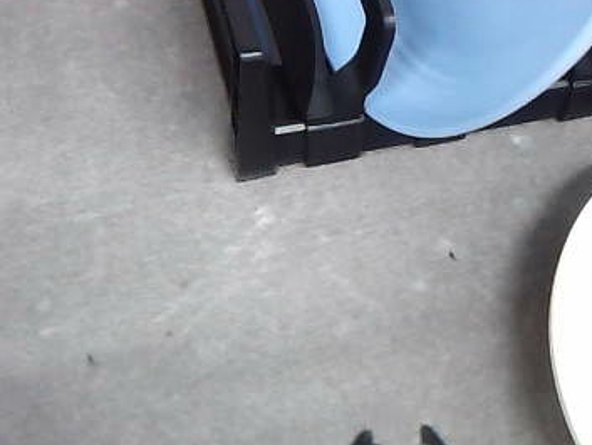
The spot at (264, 93) has a depth from the camera of 10.9 inches.
From the lens, the spot at (72, 318) is about 11.7 inches away.
The real-world distance between the spot at (72, 318) and the spot at (259, 57) is approximately 4.7 inches.
The real-world distance between the spot at (5, 323) and the spot at (264, 93) is approximately 5.0 inches.
The estimated distance from the spot at (326, 420) to the spot at (173, 71) is 6.5 inches.
In terms of distance to the camera, between the spot at (173, 71) and the spot at (259, 57) the larger belongs to the spot at (173, 71).
Looking through the camera, the spot at (557, 318) is about 11.3 inches away.
